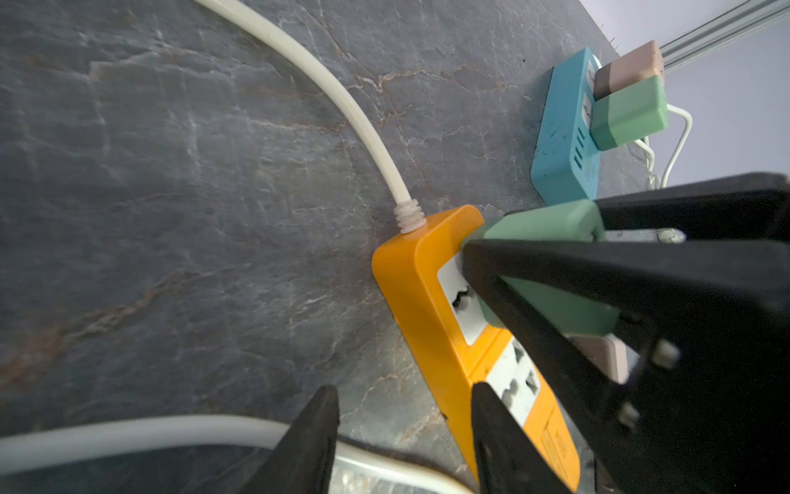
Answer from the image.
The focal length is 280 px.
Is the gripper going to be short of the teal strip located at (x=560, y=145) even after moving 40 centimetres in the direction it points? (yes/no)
no

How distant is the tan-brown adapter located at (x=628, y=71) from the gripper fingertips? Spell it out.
thirty-one centimetres

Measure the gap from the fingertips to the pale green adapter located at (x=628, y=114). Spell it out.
twenty-six centimetres

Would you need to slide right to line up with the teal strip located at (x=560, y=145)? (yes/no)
yes

